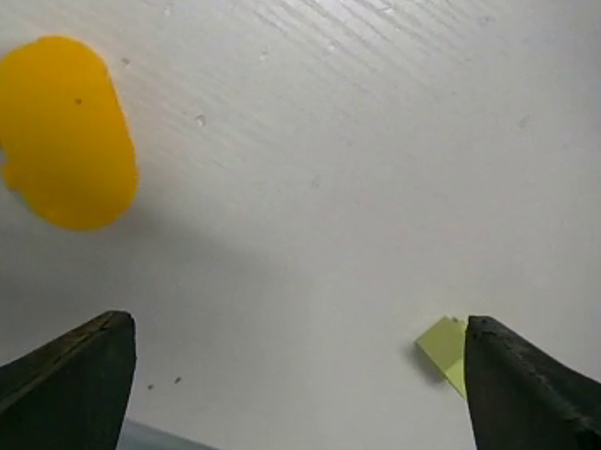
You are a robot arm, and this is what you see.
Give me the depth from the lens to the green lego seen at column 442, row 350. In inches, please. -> 12.0
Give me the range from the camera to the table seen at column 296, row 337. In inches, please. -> 11.9
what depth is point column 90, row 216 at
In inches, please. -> 9.1
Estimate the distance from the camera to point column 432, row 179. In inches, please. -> 11.6
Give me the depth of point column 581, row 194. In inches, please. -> 12.5
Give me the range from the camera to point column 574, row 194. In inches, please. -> 12.4
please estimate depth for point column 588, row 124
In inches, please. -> 12.0
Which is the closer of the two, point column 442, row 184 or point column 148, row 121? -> point column 148, row 121
